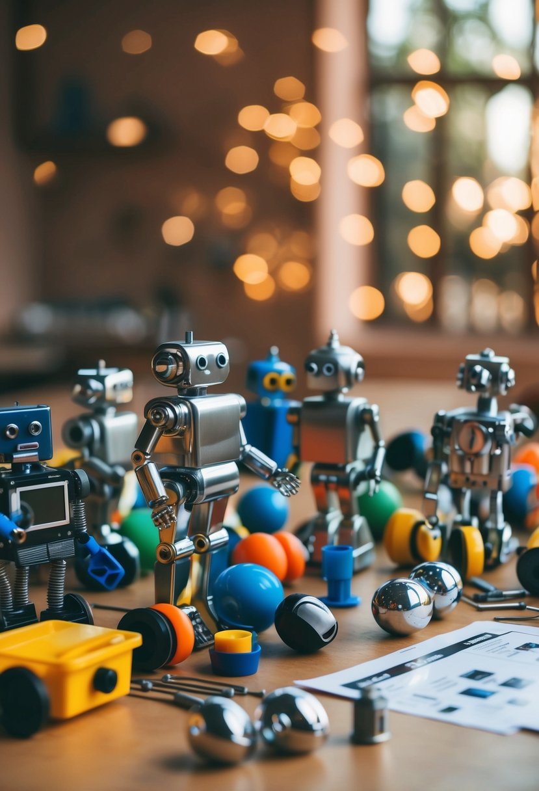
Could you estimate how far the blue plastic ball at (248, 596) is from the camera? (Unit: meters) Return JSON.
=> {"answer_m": 0.777}
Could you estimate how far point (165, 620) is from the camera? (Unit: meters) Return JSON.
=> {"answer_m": 0.734}
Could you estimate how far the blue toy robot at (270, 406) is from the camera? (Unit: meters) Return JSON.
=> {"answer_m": 1.005}
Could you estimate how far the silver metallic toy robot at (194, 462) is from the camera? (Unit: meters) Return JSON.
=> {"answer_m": 0.782}
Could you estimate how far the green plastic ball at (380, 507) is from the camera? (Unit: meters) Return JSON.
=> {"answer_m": 0.976}
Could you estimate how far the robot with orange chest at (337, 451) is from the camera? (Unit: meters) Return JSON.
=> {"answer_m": 0.903}
